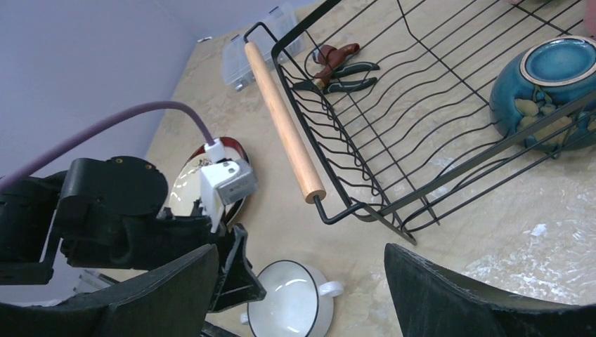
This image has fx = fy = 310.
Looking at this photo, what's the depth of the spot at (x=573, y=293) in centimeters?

Looks like 28.3 cm.

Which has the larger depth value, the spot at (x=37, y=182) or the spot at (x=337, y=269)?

That's the spot at (x=337, y=269).

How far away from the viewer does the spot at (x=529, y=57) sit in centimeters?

The camera is 30.3 cm from the spot at (x=529, y=57).

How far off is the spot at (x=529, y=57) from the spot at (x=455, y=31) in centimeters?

Straight line: 18.8 cm.

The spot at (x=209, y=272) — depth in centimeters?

About 13.0 cm.

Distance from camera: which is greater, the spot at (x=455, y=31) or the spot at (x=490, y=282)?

The spot at (x=455, y=31), it's more distant.

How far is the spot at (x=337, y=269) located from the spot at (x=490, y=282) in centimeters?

It comes to 18.0 cm.

